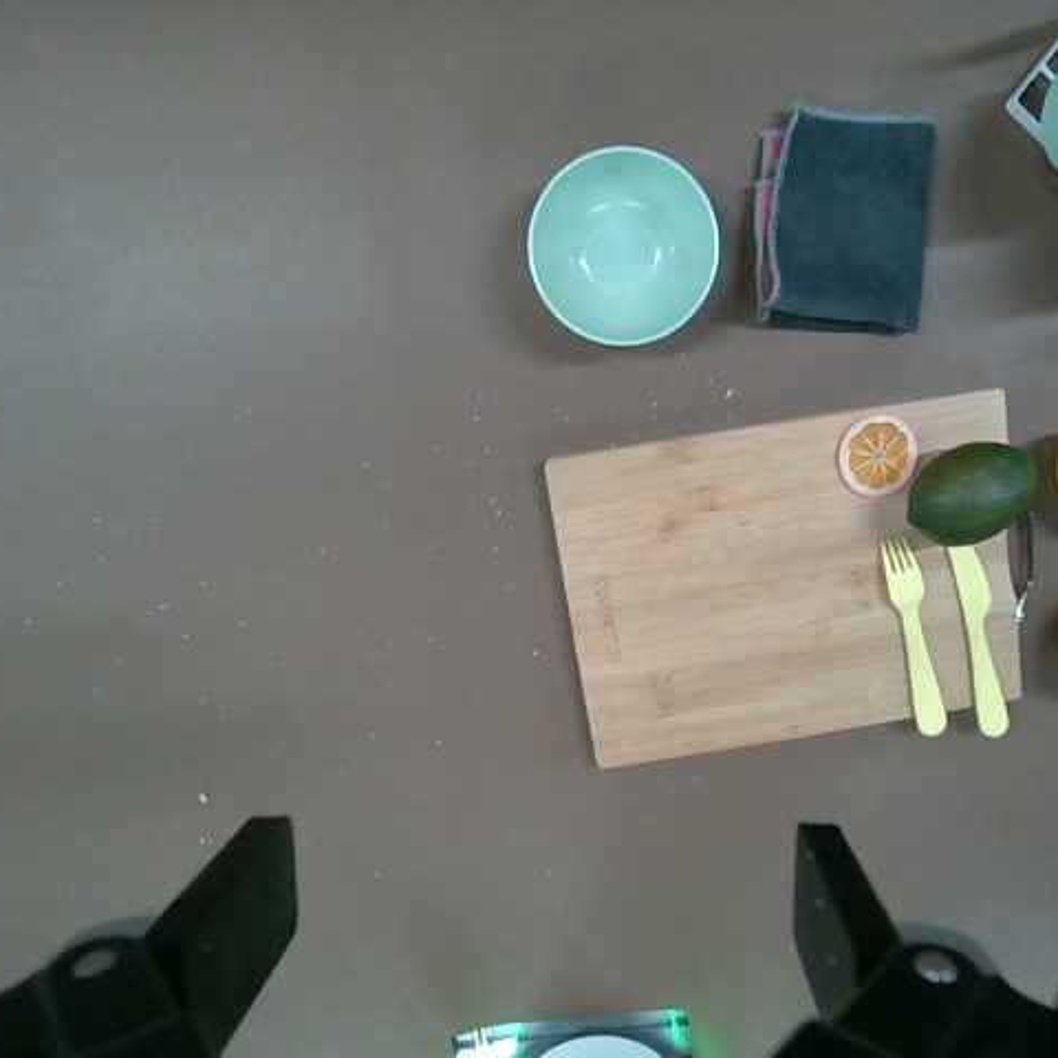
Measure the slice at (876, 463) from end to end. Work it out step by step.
Physical size ~ 5.7 cm
Edge pixels: (876, 415), (876, 497)
Size in the image = 497 - 415 = 82 px
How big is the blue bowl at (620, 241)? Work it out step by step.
Physical size ~ 12.1 cm
Edge pixels: (622, 146), (622, 344)
Size in the image = 344 - 146 = 198 px
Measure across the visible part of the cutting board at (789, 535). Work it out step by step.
Physical size ~ 23.6 cm
Edge pixels: (773, 424), (819, 731)
Size in the image = sqrt((819 - 773)**2 + (731 - 424)**2) = 310 px
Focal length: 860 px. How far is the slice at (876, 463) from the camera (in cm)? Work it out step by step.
Distance from the camera = focal length * physical size / size in the image = 860 * 5.7 / 82 = 59.8 cm
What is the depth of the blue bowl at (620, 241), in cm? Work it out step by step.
Distance from the camera = focal length * physical size / size in the image = 860 * 12.1 / 198 = 52.6 cm
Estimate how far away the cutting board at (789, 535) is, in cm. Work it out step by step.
Distance from the camera = focal length * physical size / size in the image = 860 * 23.6 / 310 = 65.5 cm
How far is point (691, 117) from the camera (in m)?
0.57
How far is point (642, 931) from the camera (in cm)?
69.3
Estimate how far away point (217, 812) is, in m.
0.66
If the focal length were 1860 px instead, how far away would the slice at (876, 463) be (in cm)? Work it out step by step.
Distance from the camera = focal length * physical size / size in the image = 1860 * 5.7 / 82 = 129.3 cm
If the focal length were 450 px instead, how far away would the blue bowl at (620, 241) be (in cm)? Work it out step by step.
Distance from the camera = focal length * physical size / size in the image = 450 * 12.1 / 198 = 27.5 cm
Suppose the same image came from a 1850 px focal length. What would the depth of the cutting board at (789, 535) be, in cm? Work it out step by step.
Distance from the camera = focal length * physical size / size in the image = 1850 * 23.6 / 310 = 140.8 cm
